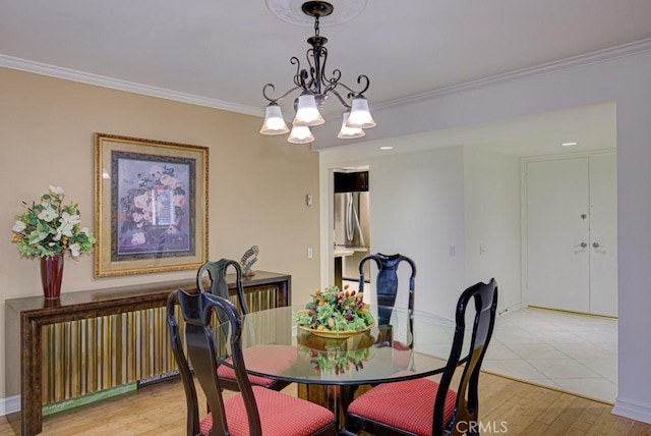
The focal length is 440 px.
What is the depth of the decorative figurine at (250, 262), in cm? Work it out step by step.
Edge pixels: (255, 244), (244, 276)
True span ≈ 29.4 cm
Span in pixels = √((255 - 244)² + (276 - 244)²) = 34 px
Depth = focal length × true span / span in pixels = 440 × 29.4 / 34 = 380.5 cm
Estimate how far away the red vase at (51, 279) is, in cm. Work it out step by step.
Edge pixels: (51, 255), (51, 299)
True span ≈ 29.0 cm
Span in pixels = 299 - 255 = 44 px
Depth = focal length × true span / span in pixels = 440 × 29.0 / 44 = 290.0 cm
